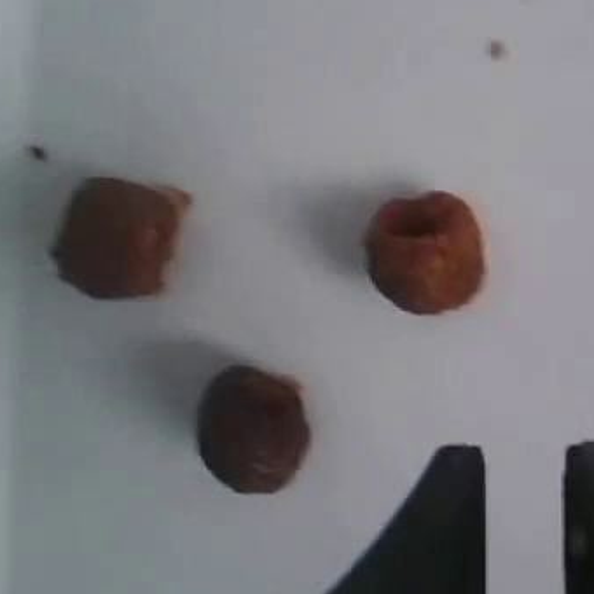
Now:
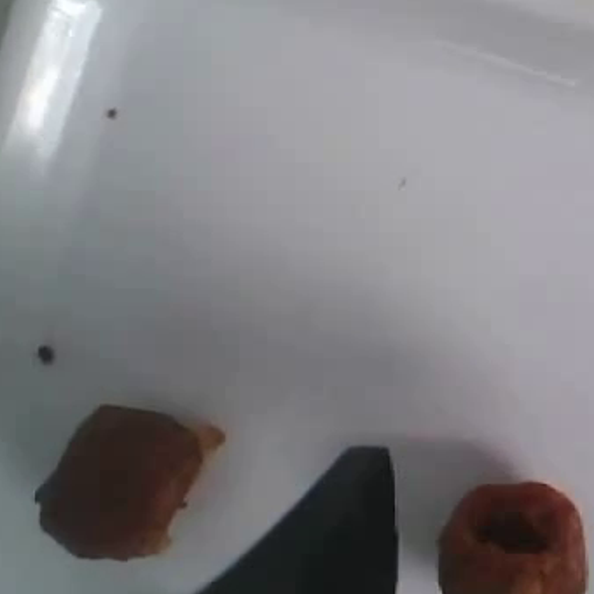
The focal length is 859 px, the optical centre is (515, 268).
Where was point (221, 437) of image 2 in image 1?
[188, 199]
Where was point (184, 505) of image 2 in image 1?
[170, 255]
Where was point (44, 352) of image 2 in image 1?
[36, 151]
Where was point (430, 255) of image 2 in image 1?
[327, 23]
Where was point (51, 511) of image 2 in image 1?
[64, 263]
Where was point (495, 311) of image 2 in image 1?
[387, 63]
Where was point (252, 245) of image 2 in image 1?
[180, 36]
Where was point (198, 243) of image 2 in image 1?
[136, 41]
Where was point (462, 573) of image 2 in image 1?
[381, 259]
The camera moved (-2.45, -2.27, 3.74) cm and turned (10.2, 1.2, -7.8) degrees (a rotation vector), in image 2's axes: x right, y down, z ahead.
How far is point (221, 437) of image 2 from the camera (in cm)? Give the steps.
Same point in image 1: (188, 199)
Lens distortion: small
With the camera's turn undone = (188, 199) rotated by (-10.2, -1.2, 7.8) degrees = (170, 307)
Shift in y = 307 - 437 = -130 px
Pixels from centre = 307 - 268 = 39 px
Depth = (focal length * move down - pixels from centre * move ahead) / shift = (859 * (-2.27) - 39 * 3.74) / (-130) = (-1949.93 - 145.86) / (-130) = -2095.79 / (-130) = 16.1 cm
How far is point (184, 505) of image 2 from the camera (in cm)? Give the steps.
Same point in image 1: (170, 255)
Lens distortion: small
With the camera's turn undone = (170, 255) rotated by (-10.2, -1.2, 7.8) degrees = (140, 360)
Shift in y = 360 - 505 = -145 px
Pixels from centre = 360 - 268 = 92 px
Depth = (focal length * move down - pixels from centre * move ahead) / shift = (859 * (-2.27) - 92 * 3.74) / (-145) = (-1949.93 - 344.08) / (-145) = -2294.01 / (-145) = 15.8 cm
